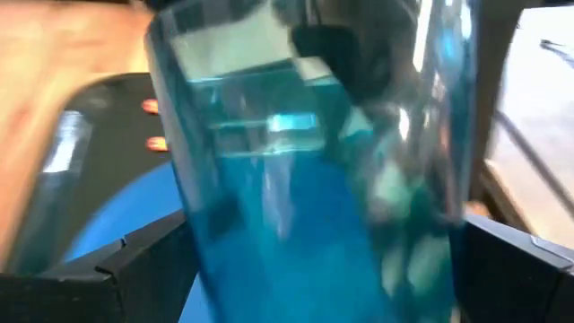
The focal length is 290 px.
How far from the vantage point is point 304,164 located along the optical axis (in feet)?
0.226

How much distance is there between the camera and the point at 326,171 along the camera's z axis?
69 mm

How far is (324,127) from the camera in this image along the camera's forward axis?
69mm

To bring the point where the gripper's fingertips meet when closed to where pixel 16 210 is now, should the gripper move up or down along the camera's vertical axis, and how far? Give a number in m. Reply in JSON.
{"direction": "down", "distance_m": 0.024}

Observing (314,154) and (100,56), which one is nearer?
(314,154)

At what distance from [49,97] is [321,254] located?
41.6 centimetres

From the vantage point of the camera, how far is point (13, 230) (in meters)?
0.248

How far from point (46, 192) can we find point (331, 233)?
0.306 meters

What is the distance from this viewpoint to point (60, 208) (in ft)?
0.865

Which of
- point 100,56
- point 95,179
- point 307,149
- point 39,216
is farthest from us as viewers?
point 100,56

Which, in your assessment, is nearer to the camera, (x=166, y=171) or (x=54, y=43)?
(x=166, y=171)

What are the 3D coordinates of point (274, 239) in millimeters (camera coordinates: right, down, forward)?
(-4, 19, 71)

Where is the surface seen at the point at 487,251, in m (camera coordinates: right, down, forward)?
(0.051, 0.023, 0.076)

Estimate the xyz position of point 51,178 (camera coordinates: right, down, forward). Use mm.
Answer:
(-230, 15, 275)

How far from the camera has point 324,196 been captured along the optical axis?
0.070m

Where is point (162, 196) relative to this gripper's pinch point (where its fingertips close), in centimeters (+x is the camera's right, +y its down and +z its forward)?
(-13.0, 1.3, 15.9)

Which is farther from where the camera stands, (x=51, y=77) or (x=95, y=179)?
(x=51, y=77)

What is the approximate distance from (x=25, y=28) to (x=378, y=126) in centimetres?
56.8

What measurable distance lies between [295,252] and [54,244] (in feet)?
0.888

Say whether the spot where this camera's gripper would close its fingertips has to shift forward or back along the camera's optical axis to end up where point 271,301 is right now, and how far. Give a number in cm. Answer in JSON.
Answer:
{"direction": "back", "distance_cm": 3.5}

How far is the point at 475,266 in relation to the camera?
0.264 ft

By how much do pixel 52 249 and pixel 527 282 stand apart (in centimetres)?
31.3

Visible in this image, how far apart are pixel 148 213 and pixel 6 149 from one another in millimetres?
176

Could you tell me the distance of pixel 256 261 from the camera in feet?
0.240

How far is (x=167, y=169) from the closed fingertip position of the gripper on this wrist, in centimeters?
21.0

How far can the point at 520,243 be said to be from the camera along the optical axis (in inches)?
2.77

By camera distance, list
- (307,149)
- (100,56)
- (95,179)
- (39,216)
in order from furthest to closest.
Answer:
1. (100,56)
2. (95,179)
3. (39,216)
4. (307,149)
